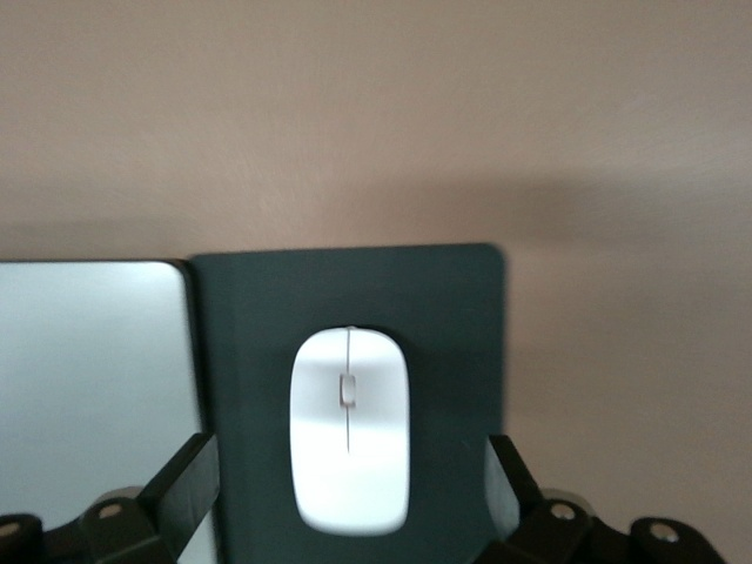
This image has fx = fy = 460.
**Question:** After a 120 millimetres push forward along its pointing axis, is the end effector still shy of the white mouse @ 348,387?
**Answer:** Nope

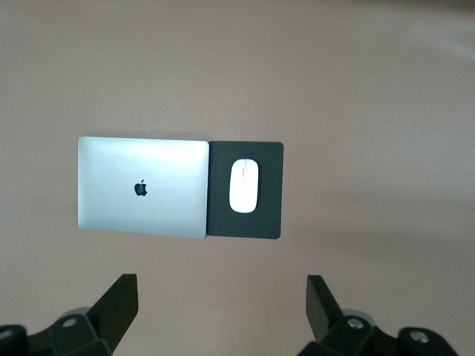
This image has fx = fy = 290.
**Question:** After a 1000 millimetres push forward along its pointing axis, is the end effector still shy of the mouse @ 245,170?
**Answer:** Nope

